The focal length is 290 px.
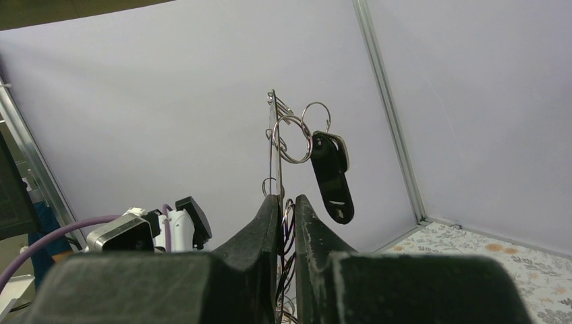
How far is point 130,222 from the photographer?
0.249m

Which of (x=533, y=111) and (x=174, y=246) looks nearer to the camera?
(x=174, y=246)

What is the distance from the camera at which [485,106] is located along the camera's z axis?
29.09 inches

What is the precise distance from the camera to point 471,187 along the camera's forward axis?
0.871 meters

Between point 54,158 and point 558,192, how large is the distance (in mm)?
1205

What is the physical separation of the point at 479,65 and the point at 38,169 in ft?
3.623

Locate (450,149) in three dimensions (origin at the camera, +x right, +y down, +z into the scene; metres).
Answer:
(0.494, -0.048, 0.884)

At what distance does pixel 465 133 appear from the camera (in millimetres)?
817

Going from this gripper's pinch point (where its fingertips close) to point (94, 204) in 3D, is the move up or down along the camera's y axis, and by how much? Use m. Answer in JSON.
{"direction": "down", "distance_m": 0.084}

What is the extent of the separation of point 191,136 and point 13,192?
39.7 cm

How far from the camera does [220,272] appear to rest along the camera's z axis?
3.2 cm

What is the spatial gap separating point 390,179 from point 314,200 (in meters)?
0.316

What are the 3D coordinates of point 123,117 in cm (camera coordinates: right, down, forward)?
(-43.5, -12.5, 76.4)

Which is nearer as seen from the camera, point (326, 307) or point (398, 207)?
point (326, 307)

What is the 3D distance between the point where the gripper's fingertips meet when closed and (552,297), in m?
0.739

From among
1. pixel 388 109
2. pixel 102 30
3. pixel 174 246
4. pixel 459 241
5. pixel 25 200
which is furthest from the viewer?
pixel 388 109

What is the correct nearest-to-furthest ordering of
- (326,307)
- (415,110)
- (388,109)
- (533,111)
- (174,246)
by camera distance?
(326,307), (174,246), (533,111), (415,110), (388,109)

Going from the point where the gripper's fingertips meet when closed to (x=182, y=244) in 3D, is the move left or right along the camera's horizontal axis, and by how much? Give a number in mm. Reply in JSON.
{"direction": "left", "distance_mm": 172}

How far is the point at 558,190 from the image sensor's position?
0.662 metres

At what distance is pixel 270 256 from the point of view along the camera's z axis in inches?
3.01

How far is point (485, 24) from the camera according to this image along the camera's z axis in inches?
26.21

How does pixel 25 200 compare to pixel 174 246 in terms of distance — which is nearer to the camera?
pixel 174 246

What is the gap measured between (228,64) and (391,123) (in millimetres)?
598

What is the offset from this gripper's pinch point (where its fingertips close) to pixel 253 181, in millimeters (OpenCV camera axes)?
(-108, 32, 744)

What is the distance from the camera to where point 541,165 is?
2.204ft

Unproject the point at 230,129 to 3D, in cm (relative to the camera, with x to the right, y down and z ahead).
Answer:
(-17.2, -10.4, 86.1)

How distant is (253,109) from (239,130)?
0.259ft
